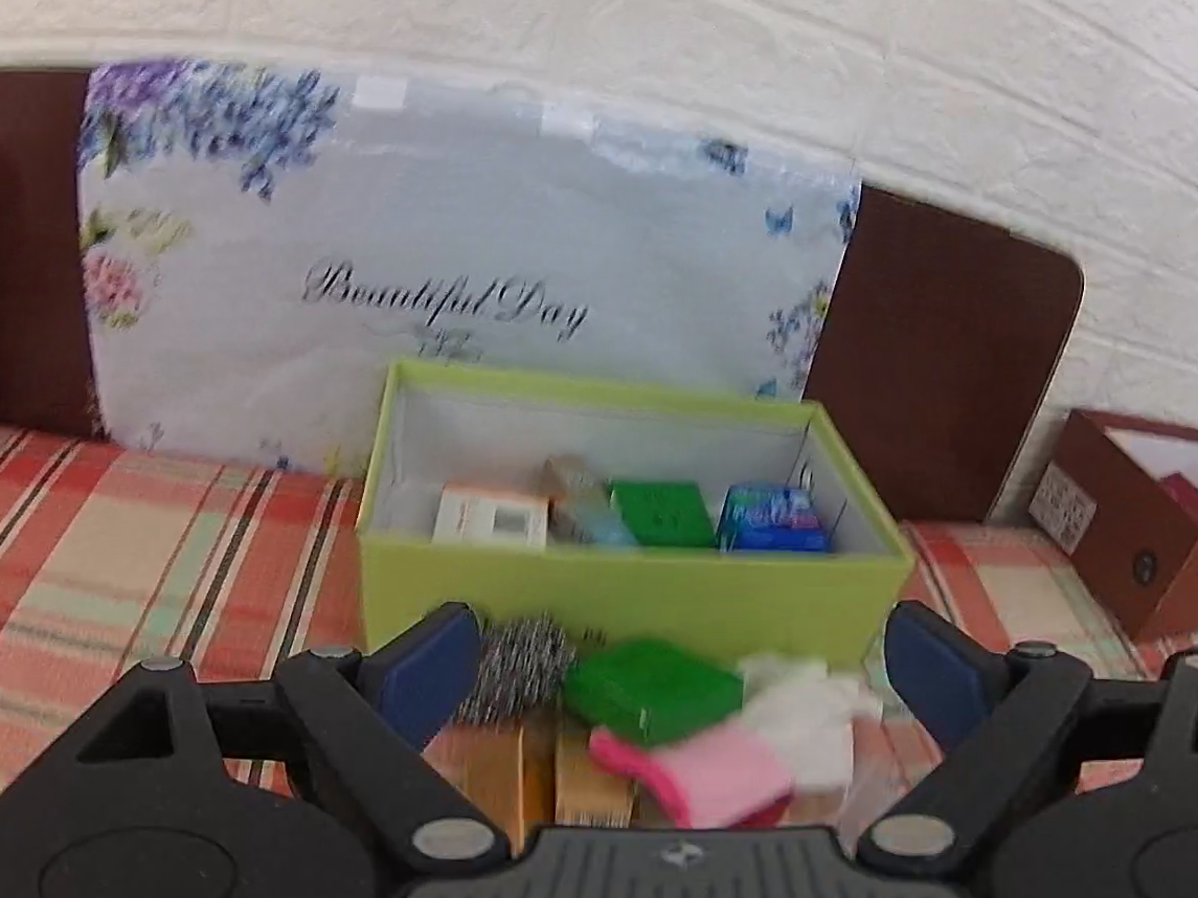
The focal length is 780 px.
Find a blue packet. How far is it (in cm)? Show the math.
Position in the image: (773, 521)
Endpoints: (719, 517), (820, 519)
Size in the image = √((820 − 719)² + (519 − 517)²) = 101 px
True size ≈ 6.1 cm
Distance = focal length × true size / size in the image = 780 × 6.1 / 101 = 47.1 cm
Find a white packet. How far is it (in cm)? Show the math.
Position in the image: (491, 518)
Endpoints: (436, 511), (548, 524)
Size in the image = √((548 − 436)² + (524 − 511)²) = 113 px
True size ≈ 6.7 cm
Distance = focal length × true size / size in the image = 780 × 6.7 / 113 = 46.2 cm
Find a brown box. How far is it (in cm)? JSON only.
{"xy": [1195, 521], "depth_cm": 46.6}
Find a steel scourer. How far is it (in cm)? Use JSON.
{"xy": [517, 670], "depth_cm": 32.6}
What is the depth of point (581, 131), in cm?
41.4
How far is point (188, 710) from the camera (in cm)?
7.6
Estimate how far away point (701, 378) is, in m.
0.504
